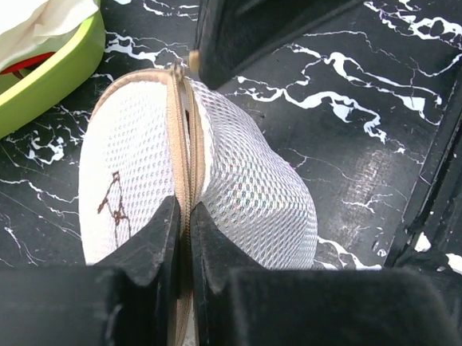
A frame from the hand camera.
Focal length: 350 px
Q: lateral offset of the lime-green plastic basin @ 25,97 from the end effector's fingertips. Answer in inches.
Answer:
5.6 inches to the left.
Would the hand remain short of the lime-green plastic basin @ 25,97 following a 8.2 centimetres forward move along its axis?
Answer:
Yes.
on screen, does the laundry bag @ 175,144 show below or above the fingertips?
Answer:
Above.
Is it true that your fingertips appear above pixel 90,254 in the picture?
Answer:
Yes.
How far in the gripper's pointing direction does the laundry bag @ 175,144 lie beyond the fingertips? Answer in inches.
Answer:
0.7 inches.
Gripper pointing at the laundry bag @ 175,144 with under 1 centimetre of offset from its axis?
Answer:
No.
